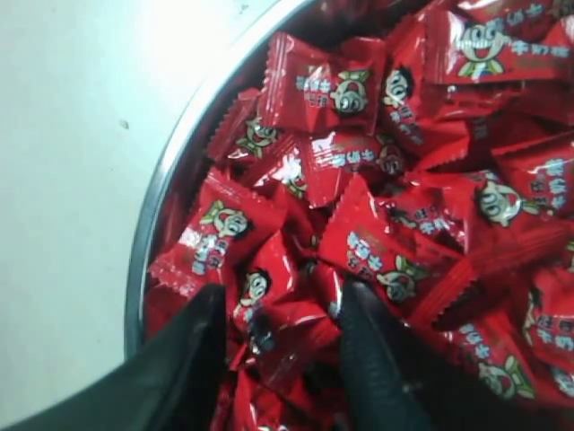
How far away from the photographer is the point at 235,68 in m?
0.145

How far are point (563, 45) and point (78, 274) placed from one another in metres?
0.213

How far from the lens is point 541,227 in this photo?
0.386ft

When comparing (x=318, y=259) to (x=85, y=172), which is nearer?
(x=318, y=259)

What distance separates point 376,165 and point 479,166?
30 mm

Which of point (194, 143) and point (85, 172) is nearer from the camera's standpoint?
point (194, 143)

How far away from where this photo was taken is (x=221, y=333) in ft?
0.359

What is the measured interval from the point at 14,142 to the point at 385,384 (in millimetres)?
239

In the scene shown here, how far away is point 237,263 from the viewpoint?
0.466 ft

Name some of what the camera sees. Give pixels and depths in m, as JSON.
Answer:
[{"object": "bowl", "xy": [166, 193], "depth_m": 0.154}]

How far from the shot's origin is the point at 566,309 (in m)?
0.112

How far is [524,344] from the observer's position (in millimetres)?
120

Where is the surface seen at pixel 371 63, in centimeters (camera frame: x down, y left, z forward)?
(-4.2, -2.7, 13.9)

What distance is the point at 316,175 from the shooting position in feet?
0.478

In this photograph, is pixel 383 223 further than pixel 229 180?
No

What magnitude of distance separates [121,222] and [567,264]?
0.175 meters

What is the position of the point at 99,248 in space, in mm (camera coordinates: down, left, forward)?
(25, 88, 211)

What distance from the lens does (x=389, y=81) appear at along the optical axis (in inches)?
5.36
